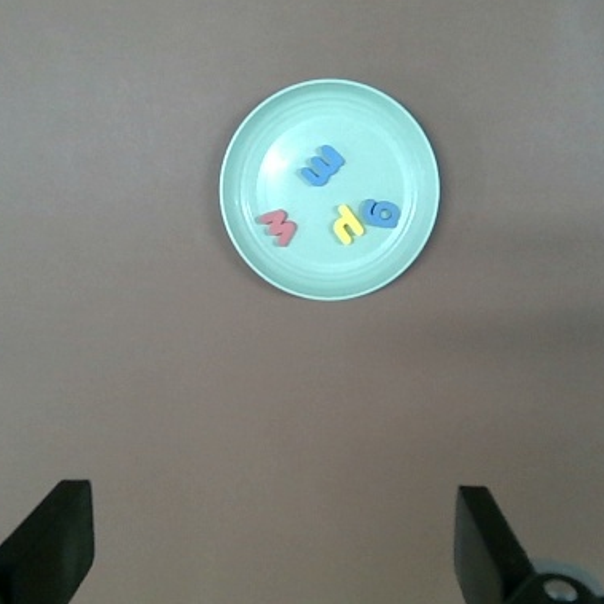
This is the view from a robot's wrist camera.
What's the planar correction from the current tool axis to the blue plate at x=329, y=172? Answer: Correction is 23 mm right and 127 mm up.
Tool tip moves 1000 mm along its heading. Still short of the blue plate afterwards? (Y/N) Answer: N
